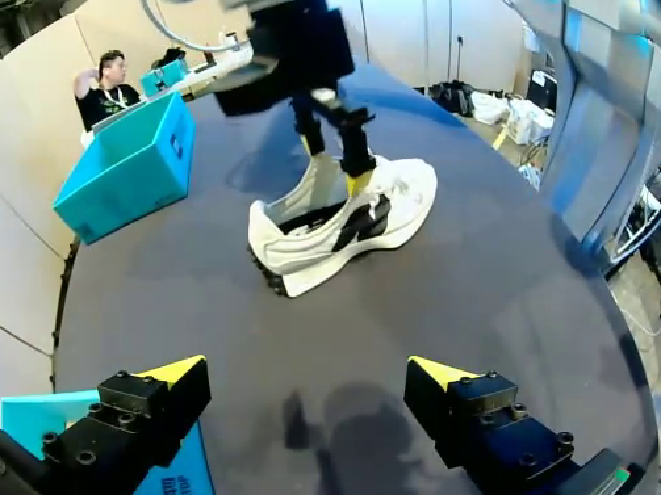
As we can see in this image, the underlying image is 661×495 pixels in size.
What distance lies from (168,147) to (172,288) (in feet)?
0.94

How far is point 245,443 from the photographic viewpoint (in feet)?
0.79

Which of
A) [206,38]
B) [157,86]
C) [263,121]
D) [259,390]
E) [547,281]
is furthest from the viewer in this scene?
[206,38]

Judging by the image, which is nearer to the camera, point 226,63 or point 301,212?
point 301,212

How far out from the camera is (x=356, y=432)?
0.24 meters

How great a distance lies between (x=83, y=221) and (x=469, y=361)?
28.80 inches

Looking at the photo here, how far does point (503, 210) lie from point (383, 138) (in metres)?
0.28

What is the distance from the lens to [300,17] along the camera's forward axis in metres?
0.14

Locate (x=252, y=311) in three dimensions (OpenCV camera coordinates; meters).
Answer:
(-0.099, 0.083, 0.341)

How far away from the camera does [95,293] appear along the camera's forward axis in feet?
1.26

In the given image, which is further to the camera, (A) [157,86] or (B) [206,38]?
(B) [206,38]

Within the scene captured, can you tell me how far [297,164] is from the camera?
51.5 cm

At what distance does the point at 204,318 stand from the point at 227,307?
0.123 feet

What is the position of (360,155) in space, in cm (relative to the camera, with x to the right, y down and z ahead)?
(3.0, -8.8, 25.5)

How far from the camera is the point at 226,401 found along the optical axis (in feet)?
0.89

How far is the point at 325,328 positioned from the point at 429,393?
243mm

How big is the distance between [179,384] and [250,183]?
46.8cm

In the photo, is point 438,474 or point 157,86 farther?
point 157,86

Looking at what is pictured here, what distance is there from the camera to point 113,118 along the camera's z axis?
3.336 feet

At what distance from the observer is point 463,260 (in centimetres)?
35.2

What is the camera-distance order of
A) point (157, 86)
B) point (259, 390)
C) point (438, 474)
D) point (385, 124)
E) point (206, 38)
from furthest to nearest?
point (206, 38) > point (157, 86) > point (385, 124) > point (259, 390) > point (438, 474)

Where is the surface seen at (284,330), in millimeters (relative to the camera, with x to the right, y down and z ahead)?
(-55, 100, 322)

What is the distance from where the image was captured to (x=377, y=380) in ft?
0.90
